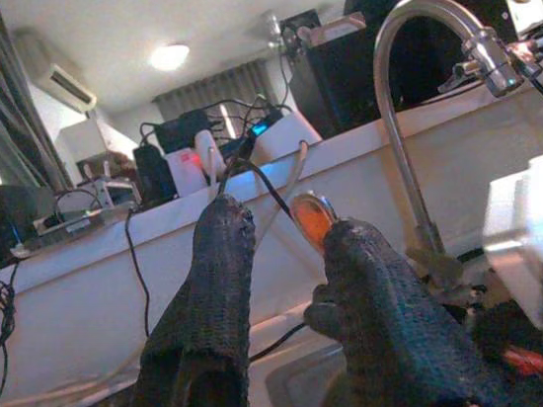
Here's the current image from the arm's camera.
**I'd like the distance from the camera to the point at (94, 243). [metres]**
0.479 metres.

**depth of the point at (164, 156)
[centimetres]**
55.3 centimetres.

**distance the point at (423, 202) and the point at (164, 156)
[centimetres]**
35.5 centimetres.

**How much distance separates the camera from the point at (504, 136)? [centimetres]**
56.9 centimetres.

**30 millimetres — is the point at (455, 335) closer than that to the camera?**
No.

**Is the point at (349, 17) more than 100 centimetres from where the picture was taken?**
No.

